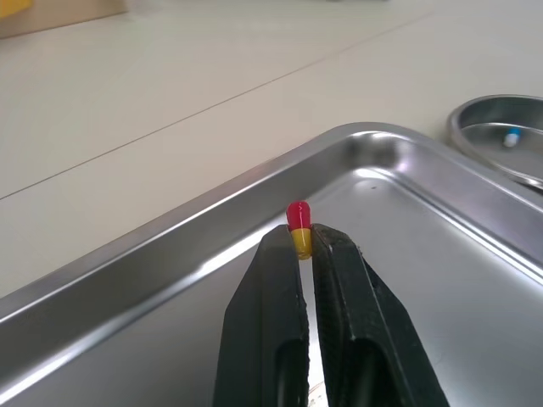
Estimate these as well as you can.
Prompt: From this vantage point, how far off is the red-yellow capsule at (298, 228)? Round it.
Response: Roughly 10 cm from the viewpoint.

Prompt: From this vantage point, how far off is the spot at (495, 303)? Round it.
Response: Roughly 17 cm from the viewpoint.

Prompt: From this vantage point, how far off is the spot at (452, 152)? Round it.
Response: Roughly 19 cm from the viewpoint.

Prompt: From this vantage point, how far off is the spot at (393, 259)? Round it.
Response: Roughly 18 cm from the viewpoint.

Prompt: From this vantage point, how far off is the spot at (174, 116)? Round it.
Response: Roughly 29 cm from the viewpoint.

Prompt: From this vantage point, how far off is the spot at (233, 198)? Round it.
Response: Roughly 18 cm from the viewpoint.

